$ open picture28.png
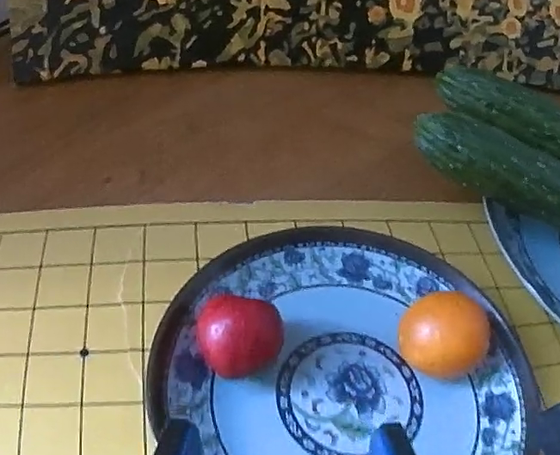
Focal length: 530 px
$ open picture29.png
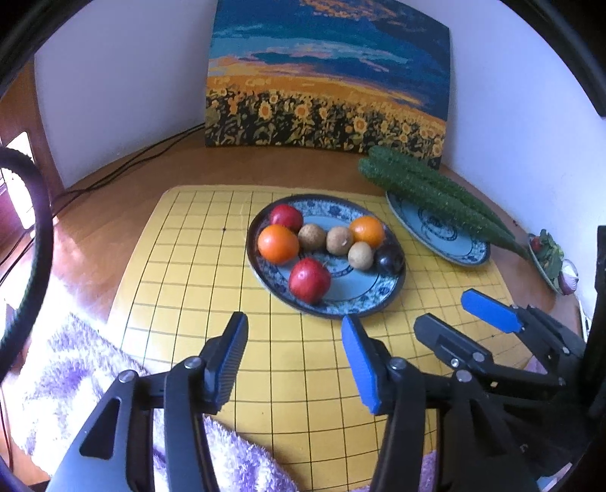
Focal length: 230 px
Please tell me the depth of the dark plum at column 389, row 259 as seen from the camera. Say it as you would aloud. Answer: nineteen centimetres
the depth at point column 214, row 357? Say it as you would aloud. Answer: eight centimetres
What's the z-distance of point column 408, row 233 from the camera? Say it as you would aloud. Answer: twenty-six centimetres
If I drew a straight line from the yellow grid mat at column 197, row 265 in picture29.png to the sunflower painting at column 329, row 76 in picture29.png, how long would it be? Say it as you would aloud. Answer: thirty-eight centimetres
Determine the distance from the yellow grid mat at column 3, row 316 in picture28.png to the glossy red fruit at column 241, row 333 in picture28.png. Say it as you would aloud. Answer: eleven centimetres
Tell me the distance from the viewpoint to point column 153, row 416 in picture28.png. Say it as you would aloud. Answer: sixteen centimetres
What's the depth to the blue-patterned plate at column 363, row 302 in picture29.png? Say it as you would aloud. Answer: eighteen centimetres
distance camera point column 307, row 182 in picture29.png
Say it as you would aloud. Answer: thirty centimetres
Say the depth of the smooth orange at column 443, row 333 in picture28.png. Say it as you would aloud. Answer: eighteen centimetres
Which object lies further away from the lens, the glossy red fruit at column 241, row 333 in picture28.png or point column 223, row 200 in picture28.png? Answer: point column 223, row 200 in picture28.png
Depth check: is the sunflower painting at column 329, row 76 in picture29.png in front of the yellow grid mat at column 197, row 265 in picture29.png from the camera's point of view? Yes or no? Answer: no
